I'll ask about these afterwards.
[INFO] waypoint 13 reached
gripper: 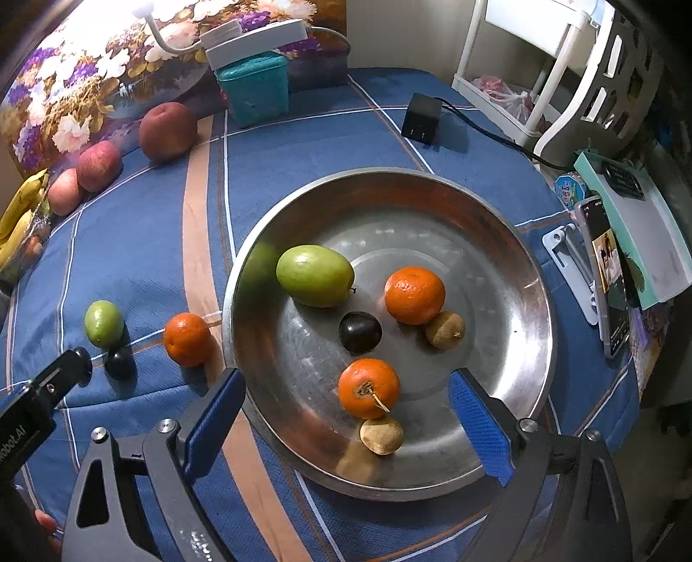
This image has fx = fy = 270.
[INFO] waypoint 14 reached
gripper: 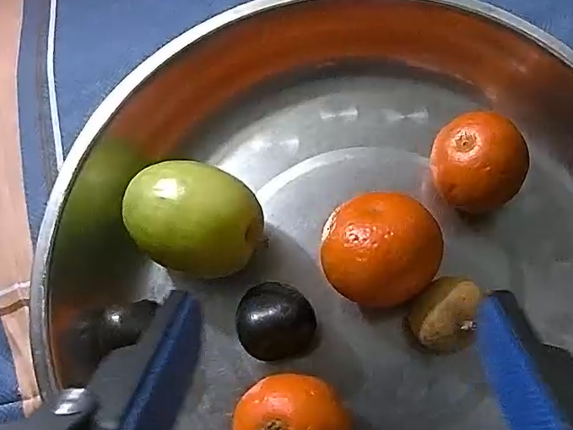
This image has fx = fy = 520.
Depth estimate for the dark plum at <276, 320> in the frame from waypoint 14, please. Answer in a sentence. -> I'd estimate 15.9 centimetres.
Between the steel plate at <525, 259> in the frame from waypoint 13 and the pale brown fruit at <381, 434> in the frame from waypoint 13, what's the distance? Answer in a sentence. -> They're about 16.8 centimetres apart.
